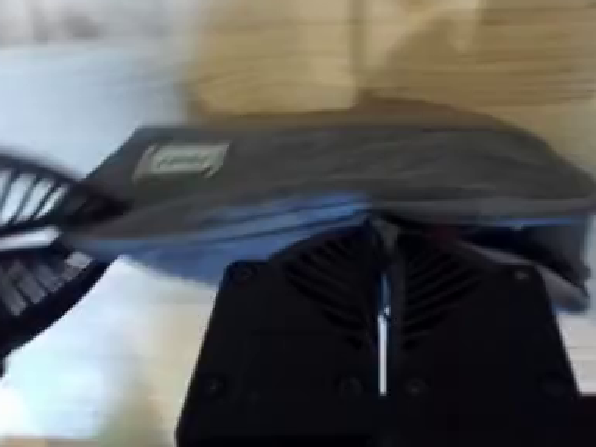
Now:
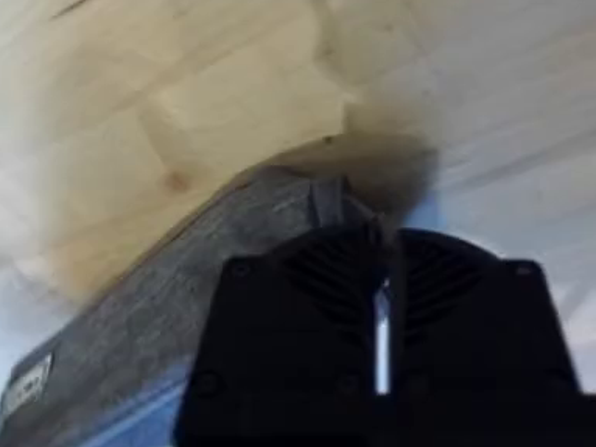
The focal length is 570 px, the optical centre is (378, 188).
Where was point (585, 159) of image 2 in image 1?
out of view
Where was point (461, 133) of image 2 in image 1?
out of view
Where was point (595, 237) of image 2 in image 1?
out of view
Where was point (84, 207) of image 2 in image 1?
out of view
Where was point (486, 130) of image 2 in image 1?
out of view
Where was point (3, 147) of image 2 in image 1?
out of view
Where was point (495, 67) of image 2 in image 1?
out of view
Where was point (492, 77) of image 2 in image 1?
out of view
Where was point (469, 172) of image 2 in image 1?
out of view
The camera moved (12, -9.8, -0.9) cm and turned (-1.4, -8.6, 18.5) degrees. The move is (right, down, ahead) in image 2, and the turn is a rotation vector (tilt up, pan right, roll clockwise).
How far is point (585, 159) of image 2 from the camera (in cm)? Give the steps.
Match in image 1: out of view, so can't triangulate
Depth by eye ≈ 22.9 cm
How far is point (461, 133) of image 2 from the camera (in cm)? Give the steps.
Match in image 1: out of view, so can't triangulate
Depth by eye ≈ 23.3 cm
